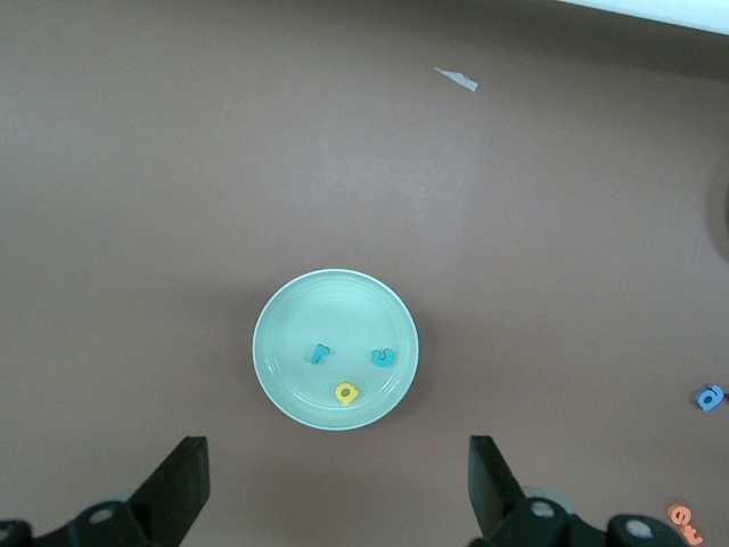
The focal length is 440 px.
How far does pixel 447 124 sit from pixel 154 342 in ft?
1.464

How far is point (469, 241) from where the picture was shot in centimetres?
54.0

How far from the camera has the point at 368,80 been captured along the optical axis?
51.8cm

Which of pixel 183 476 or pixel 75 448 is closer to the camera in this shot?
pixel 183 476

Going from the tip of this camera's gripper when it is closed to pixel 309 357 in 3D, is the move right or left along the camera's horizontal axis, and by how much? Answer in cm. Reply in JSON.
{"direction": "left", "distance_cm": 6.2}

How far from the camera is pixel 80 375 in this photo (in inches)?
21.62

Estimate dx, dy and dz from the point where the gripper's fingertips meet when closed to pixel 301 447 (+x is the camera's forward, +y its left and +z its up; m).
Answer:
(0.400, 0.075, -0.154)

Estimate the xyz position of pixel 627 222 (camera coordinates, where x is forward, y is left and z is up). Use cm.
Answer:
(54.1, -32.0, 6.9)

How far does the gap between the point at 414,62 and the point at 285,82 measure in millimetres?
153

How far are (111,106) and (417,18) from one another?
0.374 meters

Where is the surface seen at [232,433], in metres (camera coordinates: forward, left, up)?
(0.560, 0.172, -0.198)

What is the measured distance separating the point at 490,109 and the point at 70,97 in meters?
0.496

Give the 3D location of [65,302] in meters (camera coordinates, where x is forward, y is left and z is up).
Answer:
(0.539, 0.373, -0.030)

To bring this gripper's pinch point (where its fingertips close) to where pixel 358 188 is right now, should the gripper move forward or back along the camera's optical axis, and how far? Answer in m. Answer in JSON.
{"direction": "forward", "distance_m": 0.367}

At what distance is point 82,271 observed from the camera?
53.6 centimetres

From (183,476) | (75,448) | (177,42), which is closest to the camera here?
(183,476)

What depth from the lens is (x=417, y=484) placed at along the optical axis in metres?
0.572

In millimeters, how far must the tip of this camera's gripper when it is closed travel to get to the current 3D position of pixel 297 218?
400

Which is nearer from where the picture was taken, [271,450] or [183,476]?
[183,476]

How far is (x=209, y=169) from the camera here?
526mm

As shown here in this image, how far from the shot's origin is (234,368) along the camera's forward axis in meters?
0.552

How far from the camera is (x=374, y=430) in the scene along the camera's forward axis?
56.3cm

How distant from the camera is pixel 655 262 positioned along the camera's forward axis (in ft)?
1.793

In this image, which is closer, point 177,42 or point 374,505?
point 177,42

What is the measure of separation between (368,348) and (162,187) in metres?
0.316

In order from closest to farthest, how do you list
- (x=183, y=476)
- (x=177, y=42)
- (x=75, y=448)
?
(x=183, y=476)
(x=177, y=42)
(x=75, y=448)

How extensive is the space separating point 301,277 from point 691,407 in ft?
1.734
